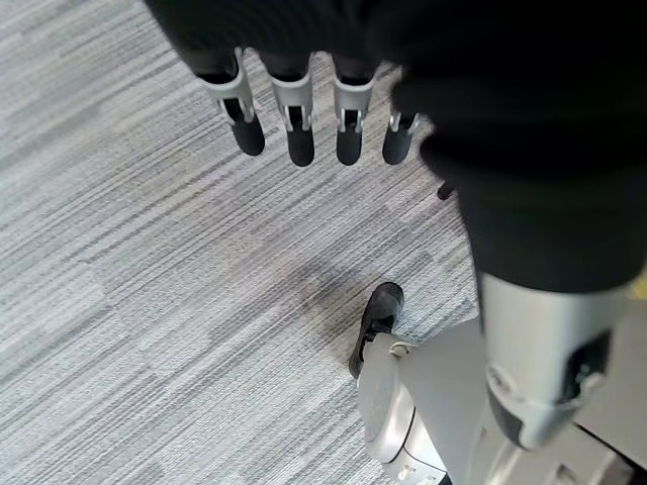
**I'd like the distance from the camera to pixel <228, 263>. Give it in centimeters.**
61.1

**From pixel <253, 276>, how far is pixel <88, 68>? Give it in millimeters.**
558

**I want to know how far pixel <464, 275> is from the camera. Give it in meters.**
0.634

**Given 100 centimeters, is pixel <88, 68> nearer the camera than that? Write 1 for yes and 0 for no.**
1

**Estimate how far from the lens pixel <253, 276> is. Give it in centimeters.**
61.0

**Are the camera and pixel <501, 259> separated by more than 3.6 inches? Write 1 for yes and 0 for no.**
0

